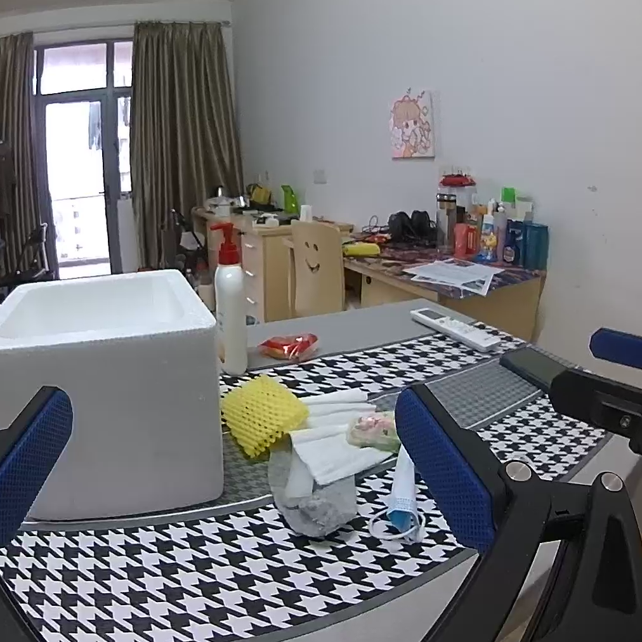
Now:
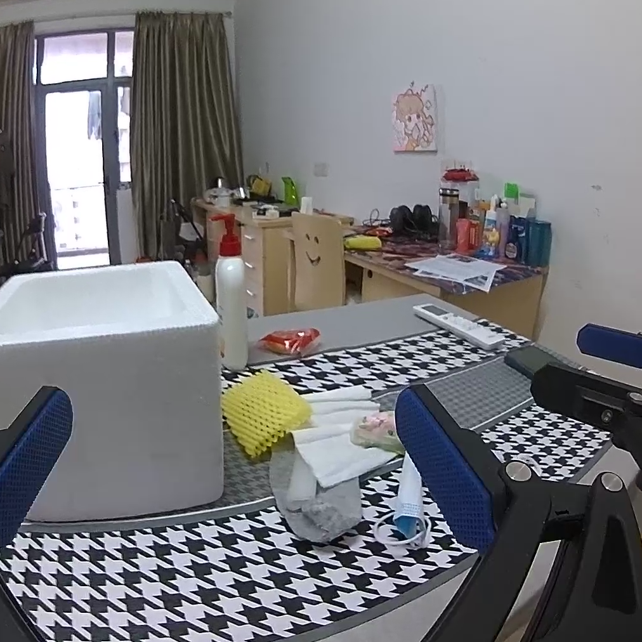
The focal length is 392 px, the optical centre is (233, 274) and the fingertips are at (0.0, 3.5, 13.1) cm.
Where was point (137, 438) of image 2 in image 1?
[139, 438]
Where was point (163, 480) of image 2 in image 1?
[164, 478]
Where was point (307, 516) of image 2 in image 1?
[303, 512]
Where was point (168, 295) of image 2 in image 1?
[168, 302]
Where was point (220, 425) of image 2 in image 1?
[219, 427]
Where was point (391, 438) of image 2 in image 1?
[386, 437]
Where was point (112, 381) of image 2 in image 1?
[115, 383]
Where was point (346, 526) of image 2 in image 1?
[342, 521]
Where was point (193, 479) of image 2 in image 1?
[194, 478]
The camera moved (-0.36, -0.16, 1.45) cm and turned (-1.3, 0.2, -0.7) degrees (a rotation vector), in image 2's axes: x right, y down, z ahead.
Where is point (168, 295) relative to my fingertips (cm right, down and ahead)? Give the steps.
In image 1: (168, 302)
Lens distortion: small
Without the rotation = (168, 302) rotated by (1.3, -0.2, 0.7) degrees = (166, 292)
Disparity in y = 292 - 295 = -3 px, too small to triangulate
Depth by eye ≈ 35.2 cm
Right of the camera = (x - centre x) × depth / focal length = (168 - 233) × 35.2 / 392 = -5.8 cm
Down from the camera = (y - centre y) × depth / focal length = (295 - 274) × 35.2 / 392 = 1.9 cm
Offset = (right, down, depth) - fingertips = (-5.8, 1.9, 35.2) - (0.0, 3.5, 13.1) = (-5.8, -1.6, 22.1) cm
Between the fingers? no
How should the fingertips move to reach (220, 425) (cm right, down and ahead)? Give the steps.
In image 1: (219, 427)
Lens distortion: small
Without the rotation = (219, 427) rotated by (1.3, -0.2, 0.7) degrees = (216, 417)
Disparity in y = 417 - 425 = -8 px, too small to triangulate
Depth by eye ≈ 26.0 cm
Right of the camera ≈ -0.9 cm
Down from the camera ≈ 10.5 cm
Offset = (right, down, depth) - fingertips = (-0.9, 10.5, 26.0) - (0.0, 3.5, 13.1) = (-0.9, 7.0, 12.9) cm
Between the fingers? no
